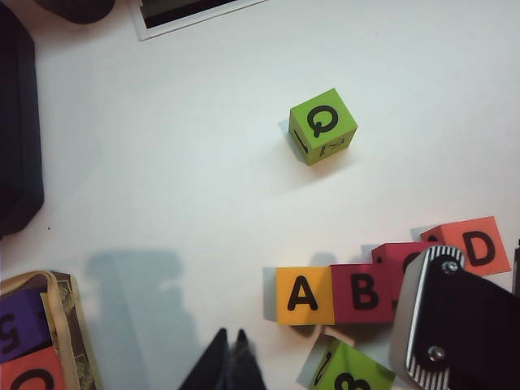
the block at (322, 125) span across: 0.067 metres
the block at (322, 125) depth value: 0.371 metres
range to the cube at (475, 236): 0.335 metres
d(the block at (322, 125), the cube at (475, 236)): 0.175 metres
